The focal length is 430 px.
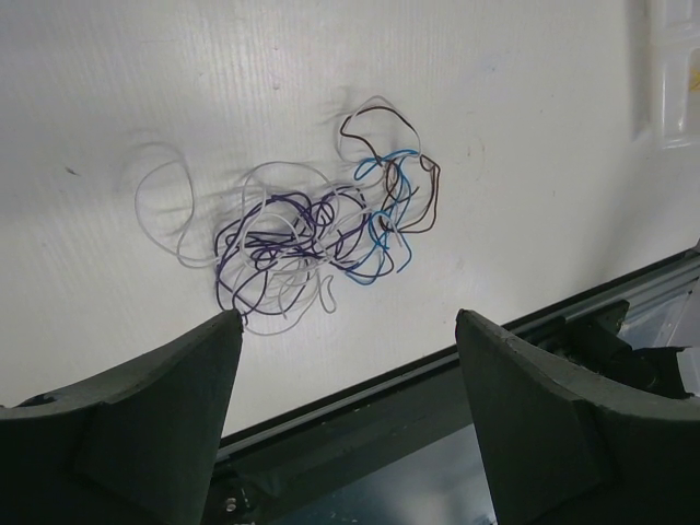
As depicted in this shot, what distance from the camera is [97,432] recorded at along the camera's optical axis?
0.07m

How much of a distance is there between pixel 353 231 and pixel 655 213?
470mm

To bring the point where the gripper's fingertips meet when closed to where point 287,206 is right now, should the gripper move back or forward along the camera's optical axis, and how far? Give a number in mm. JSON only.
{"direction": "forward", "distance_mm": 173}

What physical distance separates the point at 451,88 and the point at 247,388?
311 millimetres

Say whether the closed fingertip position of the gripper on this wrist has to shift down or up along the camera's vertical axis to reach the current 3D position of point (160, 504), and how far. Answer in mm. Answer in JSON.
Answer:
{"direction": "down", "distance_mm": 32}

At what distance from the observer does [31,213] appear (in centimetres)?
24.9

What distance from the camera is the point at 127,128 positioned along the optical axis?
25.1 cm

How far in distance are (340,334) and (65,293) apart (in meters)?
0.23

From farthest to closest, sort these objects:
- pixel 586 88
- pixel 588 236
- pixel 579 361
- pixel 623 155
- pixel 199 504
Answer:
pixel 579 361, pixel 588 236, pixel 623 155, pixel 586 88, pixel 199 504

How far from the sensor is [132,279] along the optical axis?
295 mm

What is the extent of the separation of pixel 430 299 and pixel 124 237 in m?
0.29

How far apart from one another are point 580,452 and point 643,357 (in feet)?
1.87

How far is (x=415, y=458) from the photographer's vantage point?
58.6 cm

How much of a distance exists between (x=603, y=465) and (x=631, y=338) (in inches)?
32.08

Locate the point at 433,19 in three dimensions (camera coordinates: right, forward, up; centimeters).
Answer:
(5.8, 30.5, 18.0)

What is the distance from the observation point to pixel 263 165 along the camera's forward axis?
0.30 m

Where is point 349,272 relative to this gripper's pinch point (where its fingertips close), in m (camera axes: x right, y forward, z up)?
(-0.001, 0.232, 0.014)

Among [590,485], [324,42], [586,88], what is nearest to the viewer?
[590,485]

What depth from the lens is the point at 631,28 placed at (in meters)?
0.40

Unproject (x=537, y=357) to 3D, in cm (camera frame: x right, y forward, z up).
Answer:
(4.2, 9.8, -2.0)

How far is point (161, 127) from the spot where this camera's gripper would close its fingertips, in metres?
0.19

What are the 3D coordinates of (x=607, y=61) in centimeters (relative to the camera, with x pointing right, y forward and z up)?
(24.3, 40.4, 19.8)

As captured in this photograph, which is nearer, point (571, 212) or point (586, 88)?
point (586, 88)

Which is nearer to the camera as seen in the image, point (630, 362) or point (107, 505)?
point (107, 505)

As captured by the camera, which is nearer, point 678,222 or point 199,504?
point 199,504

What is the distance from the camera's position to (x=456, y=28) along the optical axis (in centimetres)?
31.7

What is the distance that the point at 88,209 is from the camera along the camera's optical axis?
262 millimetres
